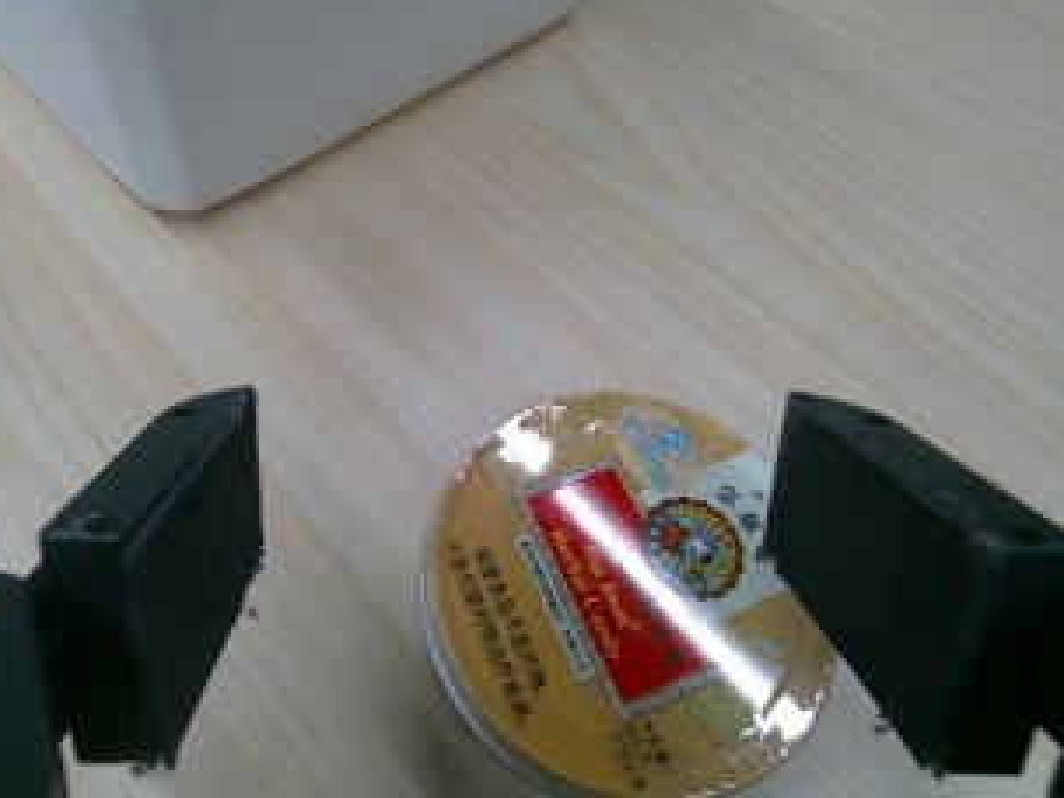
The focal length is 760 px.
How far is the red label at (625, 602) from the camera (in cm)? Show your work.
Real size ≈ 3.6 cm
Endpoints: (571, 482), (664, 686)
Apparent size = √((664 − 571)² + (686 − 482)²) = 224 px
Distance from the camera = focal length × real size ÷ apparent size = 760 × 3.6 ÷ 224 = 12.2 cm
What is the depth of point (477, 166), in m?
0.209
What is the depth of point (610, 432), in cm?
14.3
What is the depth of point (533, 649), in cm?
12.0
